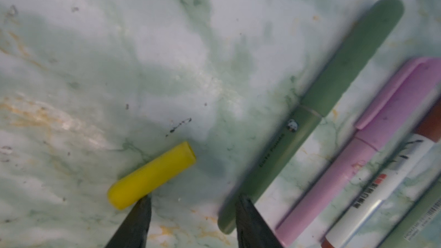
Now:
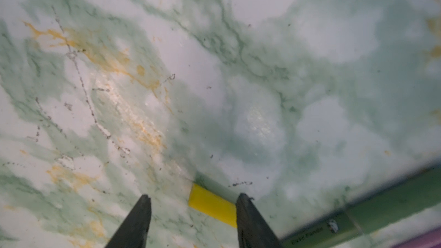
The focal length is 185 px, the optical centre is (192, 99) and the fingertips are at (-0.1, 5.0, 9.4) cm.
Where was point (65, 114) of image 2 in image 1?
out of view
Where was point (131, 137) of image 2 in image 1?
[1, 127]
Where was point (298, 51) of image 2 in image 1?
out of view
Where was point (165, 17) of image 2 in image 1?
out of view
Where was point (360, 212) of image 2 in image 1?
[312, 95]
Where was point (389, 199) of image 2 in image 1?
[335, 68]
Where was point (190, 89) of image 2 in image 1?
[50, 21]
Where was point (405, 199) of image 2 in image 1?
[348, 58]
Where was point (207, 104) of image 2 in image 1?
[85, 35]
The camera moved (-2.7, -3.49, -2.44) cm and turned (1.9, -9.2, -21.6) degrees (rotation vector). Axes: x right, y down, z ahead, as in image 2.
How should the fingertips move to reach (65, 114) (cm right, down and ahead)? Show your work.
Same point in image 1: out of view, so can't triangulate
Estimated depth ≈ 10.9 cm
Right of the camera = (x − centre x) × depth ÷ focal length = (65 − 192) × 10.9 ÷ 185 = -7.5 cm
Down from the camera = (y − centre y) × depth ÷ focal length = (114 − 99) × 10.9 ÷ 185 = 0.9 cm
Offset = (right, down, depth) − fingertips = (-7.5, 0.9, 10.9) − (-0.1, 5.0, 9.4) = (-7.4, -4.1, 1.5) cm
Between the fingers? no
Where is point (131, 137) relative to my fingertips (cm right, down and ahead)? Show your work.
Same point in image 1: (1, 127)
Lens distortion: small
With the camera's turn undone = (1, 127) rotated by (-1.9, 9.2, 21.6) degrees = (55, 71)
Disparity in x = 55 − 131 = -76 px
Pixels from centre = 55 − 192 = -137 px
Depth = (focal length × move right − pixels from centre × move ahead) ÷ disparity = (185 × (-2.7) − (-137) × (-2.44)) ÷ (-76) = (-499.5 − 334.28) ÷ (-76) = -833.78 ÷ (-76) = 11.0 cm
Right of the camera ≈ -3.7 cm
Down from the camera ≈ 2.1 cm
Offset = (right, down, depth) − fingertips = (-3.7, 2.1, 11.0) − (-0.1, 5.0, 9.4) = (-3.6, -2.9, 1.6) cm
Between the fingers? no
